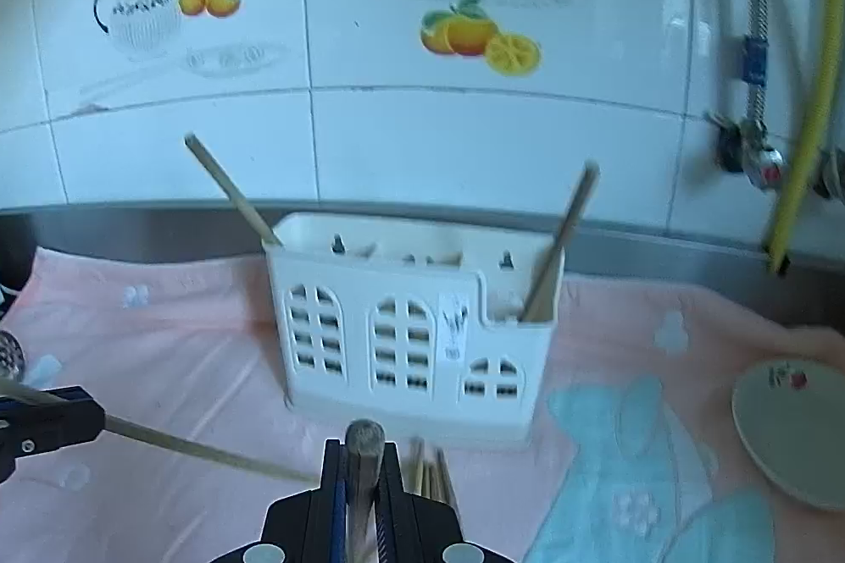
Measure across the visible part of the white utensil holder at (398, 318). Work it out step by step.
Real span ≈ 18.5 cm
Opposite edges: (276, 314), (549, 345)
Span in pixels = √((549 - 276)² + (345 - 314)²) = 275 px
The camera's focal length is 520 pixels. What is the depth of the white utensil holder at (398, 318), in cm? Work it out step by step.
Distance = focal length · real span / span in pixels = 520 · 18.5 / 275 = 35.0 cm
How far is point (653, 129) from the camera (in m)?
0.37
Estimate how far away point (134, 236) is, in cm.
53.4
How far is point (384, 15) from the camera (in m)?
0.38
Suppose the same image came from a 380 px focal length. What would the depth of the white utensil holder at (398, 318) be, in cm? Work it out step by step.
Distance = focal length · real span / span in pixels = 380 · 18.5 / 275 = 25.6 cm
